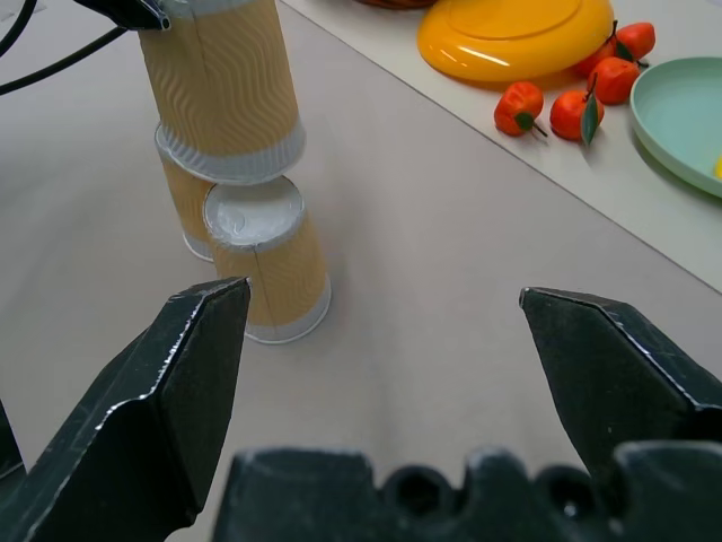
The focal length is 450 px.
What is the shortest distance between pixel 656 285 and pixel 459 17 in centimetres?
32.4

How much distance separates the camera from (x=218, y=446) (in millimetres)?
75

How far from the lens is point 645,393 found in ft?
0.208

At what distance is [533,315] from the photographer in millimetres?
97

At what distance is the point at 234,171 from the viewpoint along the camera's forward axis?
0.211 metres

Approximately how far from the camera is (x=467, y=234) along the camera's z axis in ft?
1.060

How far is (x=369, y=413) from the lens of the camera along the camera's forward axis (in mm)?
245

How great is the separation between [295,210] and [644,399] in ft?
0.601

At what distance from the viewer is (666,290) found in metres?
0.293

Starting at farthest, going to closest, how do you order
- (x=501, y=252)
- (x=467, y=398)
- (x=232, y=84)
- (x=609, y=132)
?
1. (x=609, y=132)
2. (x=501, y=252)
3. (x=467, y=398)
4. (x=232, y=84)

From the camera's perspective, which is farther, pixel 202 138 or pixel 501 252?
pixel 501 252

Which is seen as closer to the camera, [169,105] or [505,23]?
[169,105]

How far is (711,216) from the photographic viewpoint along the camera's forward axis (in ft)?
1.083

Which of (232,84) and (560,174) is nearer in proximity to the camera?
(232,84)

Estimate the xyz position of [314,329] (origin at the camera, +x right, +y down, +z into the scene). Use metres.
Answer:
(-0.025, 0.038, 0.276)

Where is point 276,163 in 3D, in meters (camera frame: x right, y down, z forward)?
(-0.038, -0.051, 0.216)

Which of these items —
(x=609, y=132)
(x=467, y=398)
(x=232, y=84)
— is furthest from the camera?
(x=609, y=132)

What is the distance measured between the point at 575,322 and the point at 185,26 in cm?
16.4

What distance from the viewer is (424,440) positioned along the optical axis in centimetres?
23.5

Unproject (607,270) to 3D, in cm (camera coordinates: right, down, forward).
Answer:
(17.4, 0.2, 30.4)

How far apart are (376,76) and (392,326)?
0.949ft

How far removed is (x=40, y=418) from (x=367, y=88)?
0.374 meters

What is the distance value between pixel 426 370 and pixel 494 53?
12.18 inches
